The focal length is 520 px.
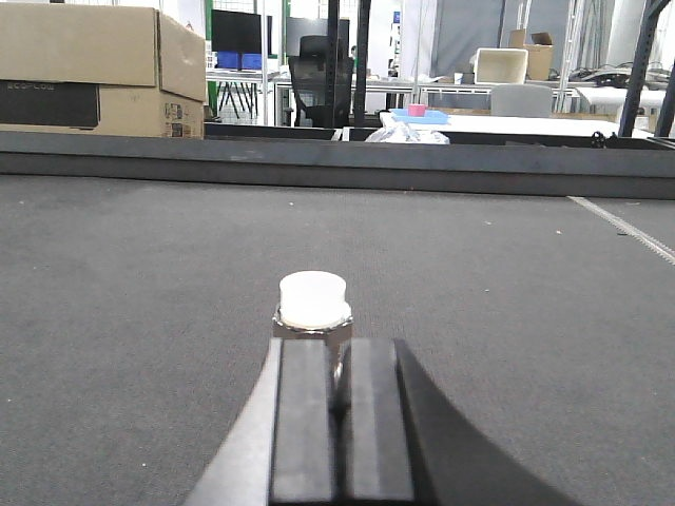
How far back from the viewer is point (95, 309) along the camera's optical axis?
0.49 m

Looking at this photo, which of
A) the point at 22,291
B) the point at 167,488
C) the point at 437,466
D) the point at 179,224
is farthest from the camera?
the point at 179,224

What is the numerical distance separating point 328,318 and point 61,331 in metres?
0.27

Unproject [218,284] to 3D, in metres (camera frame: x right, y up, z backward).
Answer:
(-0.125, -0.050, -0.550)

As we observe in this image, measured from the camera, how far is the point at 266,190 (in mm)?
911

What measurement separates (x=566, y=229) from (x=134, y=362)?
61.2 cm

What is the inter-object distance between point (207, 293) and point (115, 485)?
0.25 meters

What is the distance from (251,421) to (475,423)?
29.5 centimetres

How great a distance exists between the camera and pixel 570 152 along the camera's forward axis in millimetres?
933

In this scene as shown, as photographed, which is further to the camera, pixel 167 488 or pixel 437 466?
pixel 167 488

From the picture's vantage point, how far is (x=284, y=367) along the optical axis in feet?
0.32

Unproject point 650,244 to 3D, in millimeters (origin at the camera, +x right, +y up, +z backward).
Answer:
(419, -10, -709)

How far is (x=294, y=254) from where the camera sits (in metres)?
0.63

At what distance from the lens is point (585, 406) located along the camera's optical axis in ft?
1.23

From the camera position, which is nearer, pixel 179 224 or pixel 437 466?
pixel 437 466

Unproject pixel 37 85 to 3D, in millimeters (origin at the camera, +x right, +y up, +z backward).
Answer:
(-523, 264, -921)

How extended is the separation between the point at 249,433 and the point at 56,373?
1.220 ft

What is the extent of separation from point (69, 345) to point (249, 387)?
16.3 centimetres

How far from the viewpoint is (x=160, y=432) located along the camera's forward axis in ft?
1.11

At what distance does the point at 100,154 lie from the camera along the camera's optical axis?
3.047 ft

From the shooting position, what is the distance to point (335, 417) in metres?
0.09

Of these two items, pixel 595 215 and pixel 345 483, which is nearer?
pixel 345 483

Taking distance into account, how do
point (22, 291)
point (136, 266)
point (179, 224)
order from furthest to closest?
point (179, 224), point (136, 266), point (22, 291)
